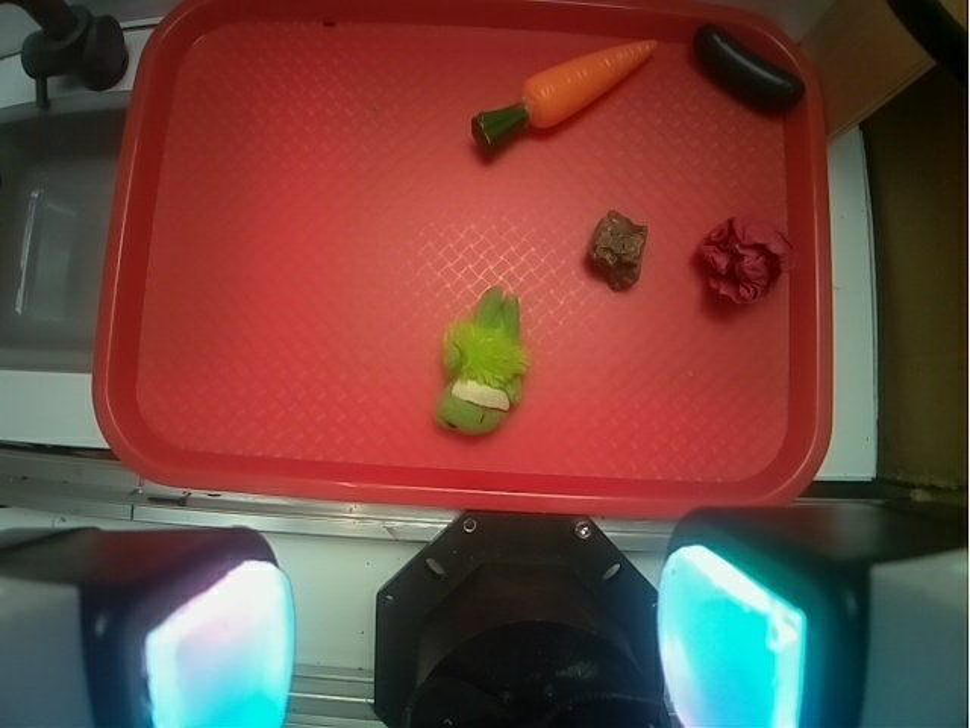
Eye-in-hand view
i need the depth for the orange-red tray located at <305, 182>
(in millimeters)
About 288 millimeters.
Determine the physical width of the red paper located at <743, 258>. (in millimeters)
Best guess: 43 millimeters.
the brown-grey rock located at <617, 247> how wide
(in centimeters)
I'd put it at 2.9 centimeters.
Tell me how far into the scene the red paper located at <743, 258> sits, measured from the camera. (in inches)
10.1 inches from the camera.
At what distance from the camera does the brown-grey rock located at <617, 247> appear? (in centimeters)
Approximately 26.7 centimeters.
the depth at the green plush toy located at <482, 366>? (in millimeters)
Close to 252 millimeters.
